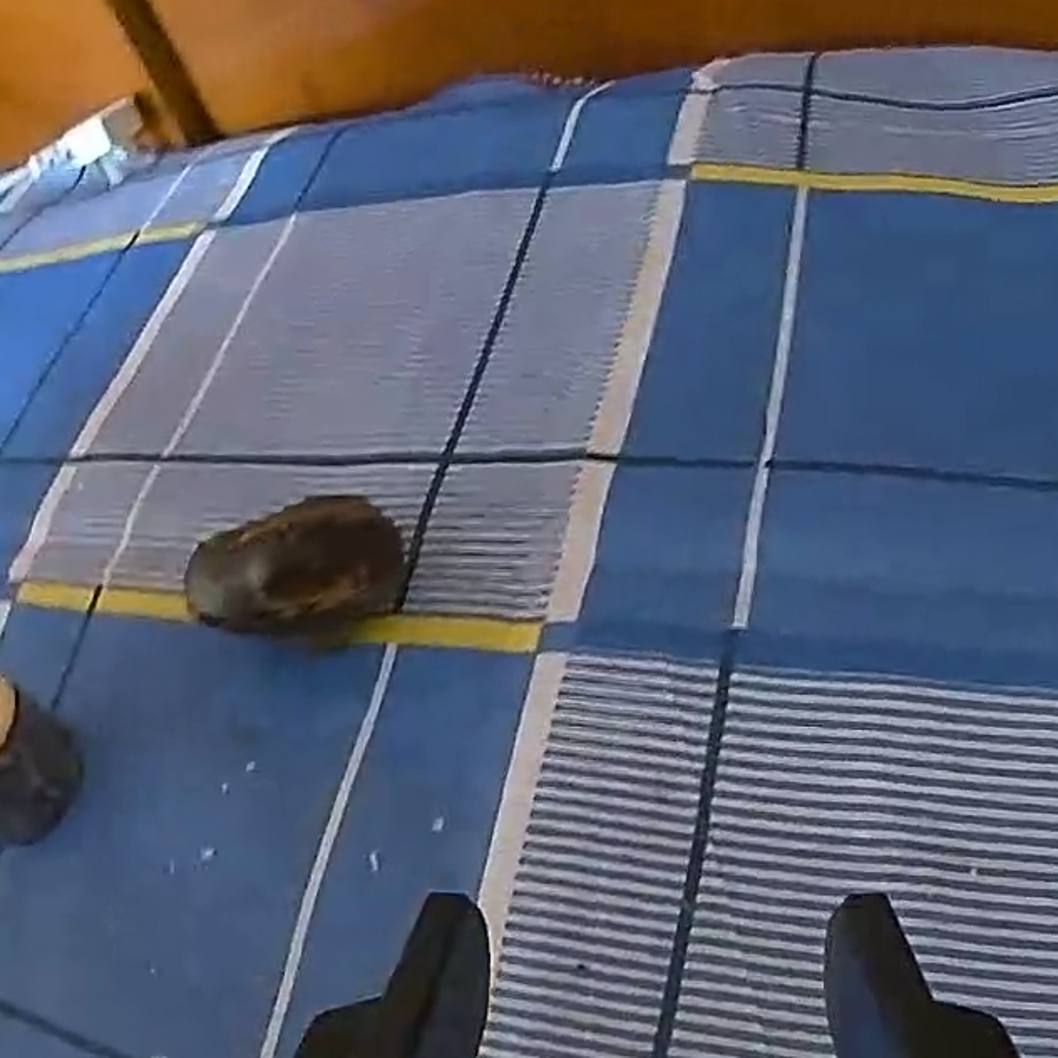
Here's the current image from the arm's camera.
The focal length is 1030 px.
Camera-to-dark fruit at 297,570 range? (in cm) 19.9
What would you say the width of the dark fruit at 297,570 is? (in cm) 2.8
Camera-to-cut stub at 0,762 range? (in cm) 20.0
